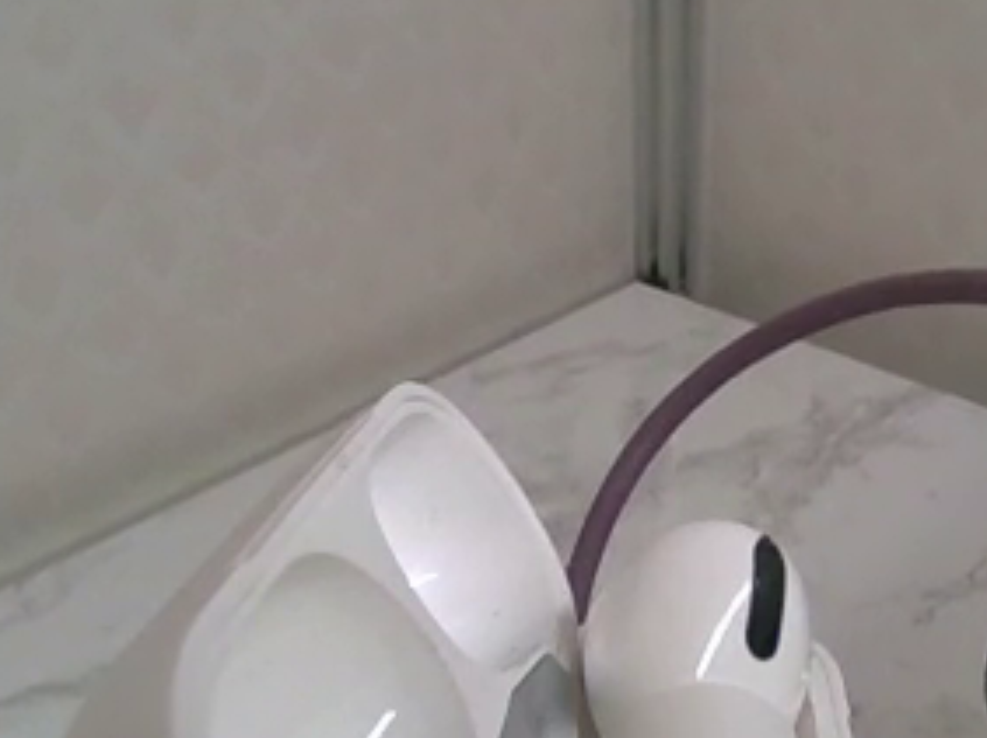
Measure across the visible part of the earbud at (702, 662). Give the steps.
Real size ≈ 1.4 cm
Endpoints: (582, 662), (806, 662)
Apparent size = 806 − 582 = 224 px
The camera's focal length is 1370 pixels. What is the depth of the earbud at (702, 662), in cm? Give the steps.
Distance from the camera = focal length × real size ÷ apparent size = 1370 × 1.4 ÷ 224 = 8.6 cm
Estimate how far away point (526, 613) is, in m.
0.09
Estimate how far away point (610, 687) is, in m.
0.08
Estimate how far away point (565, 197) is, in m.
0.90
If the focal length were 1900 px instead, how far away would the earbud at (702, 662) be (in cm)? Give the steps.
Distance from the camera = focal length × real size ÷ apparent size = 1900 × 1.4 ÷ 224 = 11.9 cm
